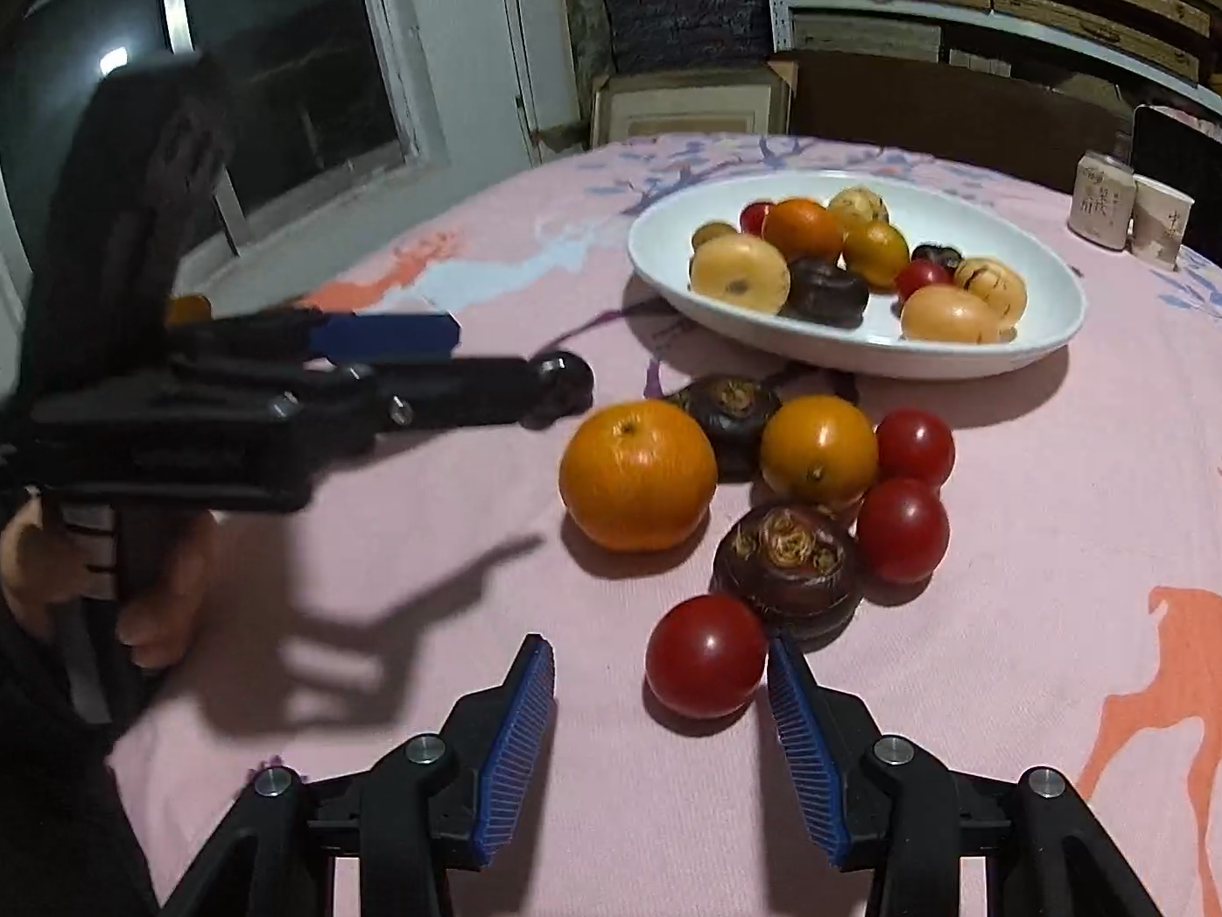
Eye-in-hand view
Compared with the orange fruit at pixel (x=637, y=477), does the cherry tomato at pixel (x=705, y=659) have more room between it and the photo's top edge? Answer: yes
Counting pixel rows from the top of the image, which of the cherry tomato at pixel (x=705, y=659) or the orange fruit at pixel (x=637, y=477) has the lower row index? Answer: the orange fruit
